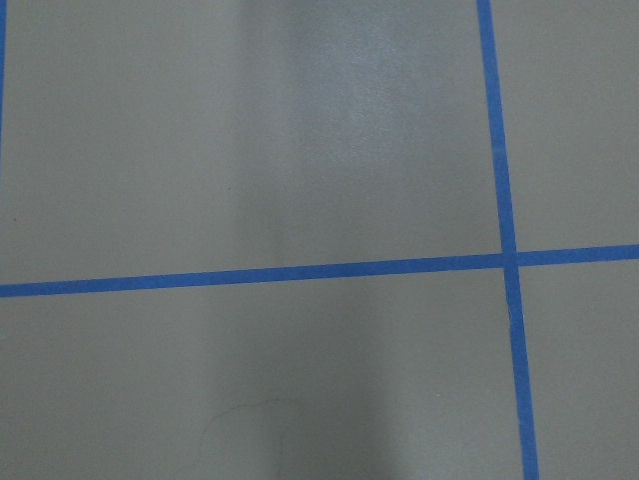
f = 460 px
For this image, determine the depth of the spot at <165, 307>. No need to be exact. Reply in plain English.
The estimated depth of the spot at <165, 307> from the camera is 35 cm.
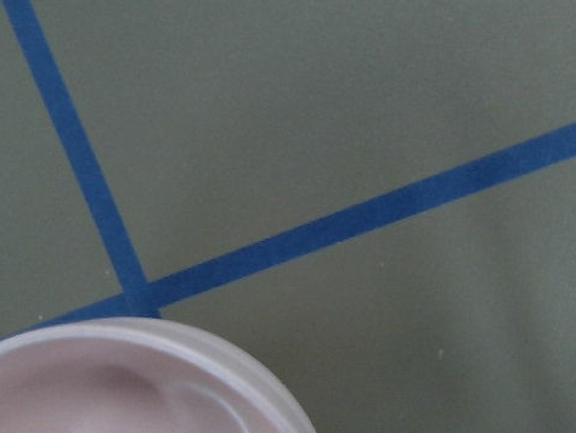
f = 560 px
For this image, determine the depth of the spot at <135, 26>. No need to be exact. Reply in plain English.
The estimated depth of the spot at <135, 26> from the camera is 19 cm.
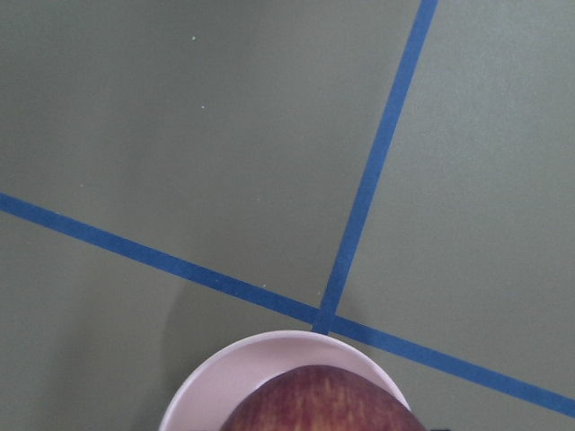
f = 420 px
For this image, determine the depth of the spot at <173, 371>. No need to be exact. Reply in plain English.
The estimated depth of the spot at <173, 371> from the camera is 24 cm.
